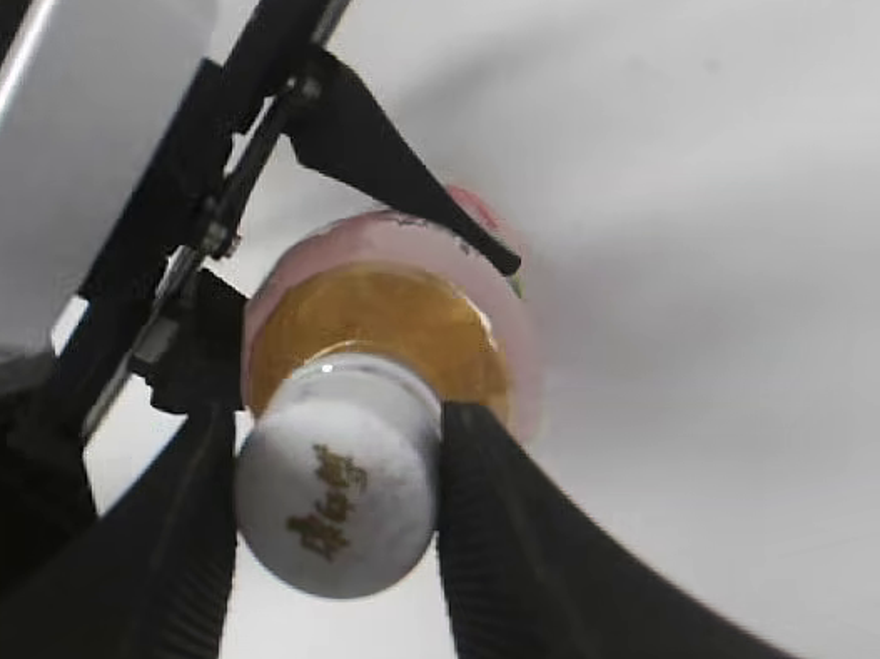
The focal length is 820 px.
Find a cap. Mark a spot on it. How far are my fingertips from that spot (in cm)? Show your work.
Where the fingertips would meet: at (341, 466), depth ≈ 12.1 cm
Cap: at (336, 476), depth ≈ 11.4 cm
Ahead = object depth − fingertip depth = 11.4 − 12.1 = -0.7 cm
Right of the fingertips ≈ -0.1 cm
Down from the fingertips ≈ 0.0 cm
Distance = √(ahead² + right² + down²) = √((-0.7)² + (-0.1)² + 0.0²) = 0.7 cm
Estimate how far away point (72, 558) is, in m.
0.080
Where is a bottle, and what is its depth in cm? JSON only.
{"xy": [381, 321], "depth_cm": 15.9}
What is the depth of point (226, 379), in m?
0.216
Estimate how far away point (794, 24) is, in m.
0.317
